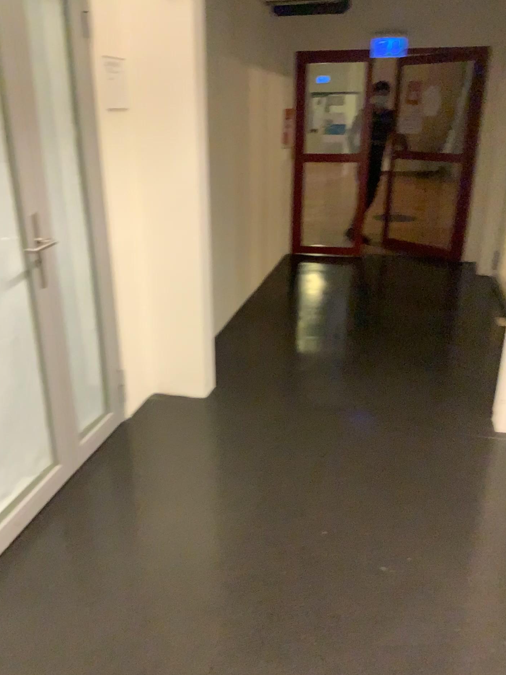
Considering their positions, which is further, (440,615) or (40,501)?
(40,501)

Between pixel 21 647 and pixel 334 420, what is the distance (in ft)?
5.70

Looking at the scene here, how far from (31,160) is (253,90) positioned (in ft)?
8.88

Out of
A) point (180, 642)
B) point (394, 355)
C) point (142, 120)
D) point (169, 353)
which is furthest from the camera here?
point (394, 355)

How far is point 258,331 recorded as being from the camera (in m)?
4.18

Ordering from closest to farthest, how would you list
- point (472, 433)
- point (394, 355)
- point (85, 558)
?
point (85, 558), point (472, 433), point (394, 355)

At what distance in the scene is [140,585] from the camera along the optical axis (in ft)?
6.39

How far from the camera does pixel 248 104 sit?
4276mm

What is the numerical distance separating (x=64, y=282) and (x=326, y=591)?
5.23 feet

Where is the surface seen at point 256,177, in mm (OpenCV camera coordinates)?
(26, -1264, 4547)

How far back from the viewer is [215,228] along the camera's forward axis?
3112 millimetres

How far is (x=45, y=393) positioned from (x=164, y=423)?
0.75 meters

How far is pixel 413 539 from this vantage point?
2156 millimetres

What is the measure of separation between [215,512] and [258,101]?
3296mm

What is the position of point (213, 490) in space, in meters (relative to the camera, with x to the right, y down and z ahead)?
(-0.17, 0.64, 2.43)

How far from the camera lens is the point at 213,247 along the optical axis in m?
3.02

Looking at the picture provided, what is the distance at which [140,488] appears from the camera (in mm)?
2449

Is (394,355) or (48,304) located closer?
(48,304)

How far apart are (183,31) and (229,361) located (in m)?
1.87

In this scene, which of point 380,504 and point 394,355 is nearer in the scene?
point 380,504

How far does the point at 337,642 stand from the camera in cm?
174

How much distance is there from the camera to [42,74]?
226cm

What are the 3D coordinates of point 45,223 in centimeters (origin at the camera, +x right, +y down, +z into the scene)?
(-77, -42, 213)
